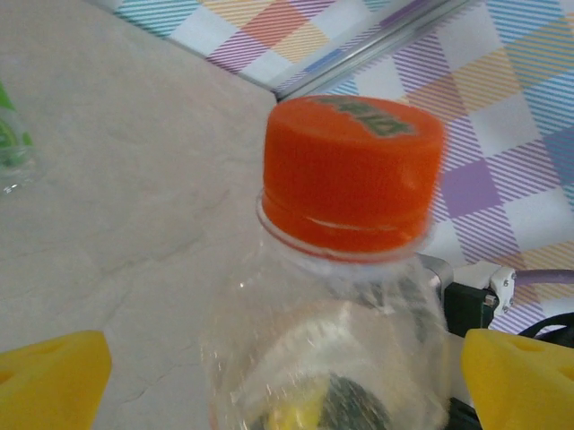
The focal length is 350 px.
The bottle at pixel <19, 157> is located 12 in from the end effector's fingertips.
